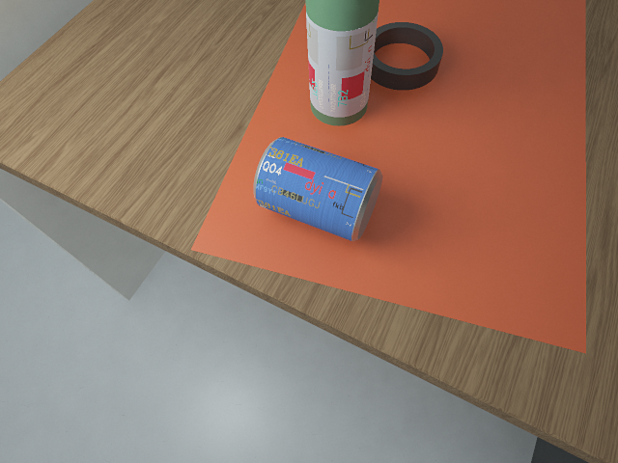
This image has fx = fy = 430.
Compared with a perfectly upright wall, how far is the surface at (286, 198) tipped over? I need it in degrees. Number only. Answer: 29
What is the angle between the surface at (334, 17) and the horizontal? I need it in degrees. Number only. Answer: 90
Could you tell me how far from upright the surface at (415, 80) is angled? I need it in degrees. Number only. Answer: 0
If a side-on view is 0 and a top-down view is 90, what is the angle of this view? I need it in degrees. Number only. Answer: 62
